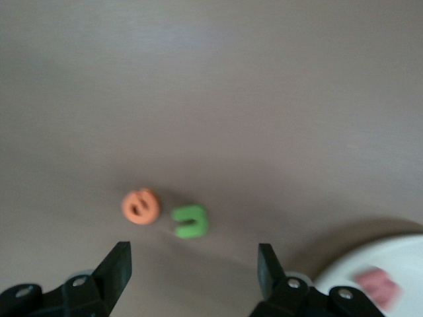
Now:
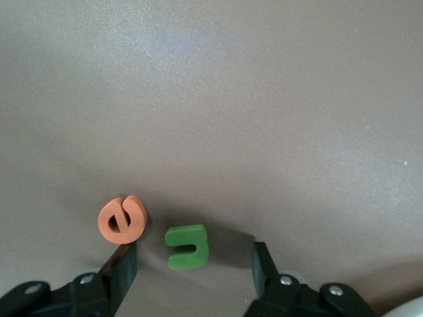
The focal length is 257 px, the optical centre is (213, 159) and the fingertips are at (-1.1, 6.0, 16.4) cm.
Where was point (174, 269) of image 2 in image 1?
[182, 237]
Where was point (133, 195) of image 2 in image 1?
[147, 188]
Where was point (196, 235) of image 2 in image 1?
[197, 212]
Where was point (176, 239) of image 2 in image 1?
[181, 216]
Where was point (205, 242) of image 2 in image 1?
[205, 218]
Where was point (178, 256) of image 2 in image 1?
[184, 228]
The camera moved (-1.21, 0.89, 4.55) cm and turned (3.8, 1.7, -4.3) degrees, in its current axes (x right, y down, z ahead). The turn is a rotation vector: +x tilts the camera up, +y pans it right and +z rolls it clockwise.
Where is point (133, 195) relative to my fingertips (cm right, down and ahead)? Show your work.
In image 1: (147, 188)
Lens distortion: small
Corrected for the turn = (147, 188) rotated by (-3.8, -1.7, 4.3) degrees = (135, 200)
Shift in y = 200 - 195 = 5 px, too small to triangulate
Depth by eye ≈ 14.8 cm
Right of the camera = (x - centre x) × depth / focal length = (133 - 213) × 14.8 / 257 = -4.6 cm
Down from the camera = (y - centre y) × depth / focal length = (195 - 159) × 14.8 / 257 = 2.1 cm
Offset = (right, down, depth) - fingertips = (-4.6, 2.1, 14.8) - (-1.1, 6.0, 16.4) = (-3.5, -3.9, -1.6) cm
Is that point where the fingertips would close? no
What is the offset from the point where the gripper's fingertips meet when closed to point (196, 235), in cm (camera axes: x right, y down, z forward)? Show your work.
In image 1: (197, 212)
Lens distortion: small
Corrected for the turn = (197, 212) rotated by (-3.8, -1.7, 4.3) degrees = (184, 229)
Shift in x = 184 - 196 = -12 px
Pixels from centre = 184 - 213 = -29 px
Depth = (focal length × move right - pixels from centre × move ahead) / shift = (257 × (-1.21) - (-29) × 4.55) / (-12) = (-310.97 - (-131.95)) / (-12) = -179.02 / (-12) = 14.9 cm
Right of the camera = (x - centre x) × depth / focal length = (196 - 213) × 14.9 / 257 = -1.0 cm
Down from the camera = (y - centre y) × depth / focal length = (235 - 159) × 14.9 / 257 = 4.4 cm
Offset = (right, down, depth) - fingertips = (-1.0, 4.4, 14.9) - (-1.1, 6.0, 16.4) = (0.1, -1.6, -1.5) cm
Is that point where the fingertips would close? maybe
